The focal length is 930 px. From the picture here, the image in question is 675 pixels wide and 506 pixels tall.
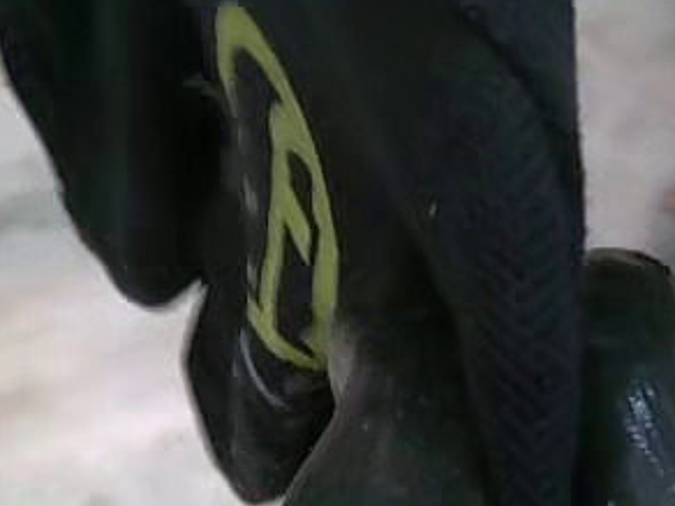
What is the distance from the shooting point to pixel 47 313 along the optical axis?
97.7cm

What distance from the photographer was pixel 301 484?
0.064 meters

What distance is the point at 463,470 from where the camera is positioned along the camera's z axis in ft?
0.194

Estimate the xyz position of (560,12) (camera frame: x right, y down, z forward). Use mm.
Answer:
(15, -16, 62)

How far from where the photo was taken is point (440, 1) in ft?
0.201

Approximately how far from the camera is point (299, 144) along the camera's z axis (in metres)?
0.124

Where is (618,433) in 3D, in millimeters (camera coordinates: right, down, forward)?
(18, 12, 60)

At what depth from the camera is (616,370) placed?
63 mm

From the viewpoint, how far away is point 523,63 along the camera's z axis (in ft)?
0.198

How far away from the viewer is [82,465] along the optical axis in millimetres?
898

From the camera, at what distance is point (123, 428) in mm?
914
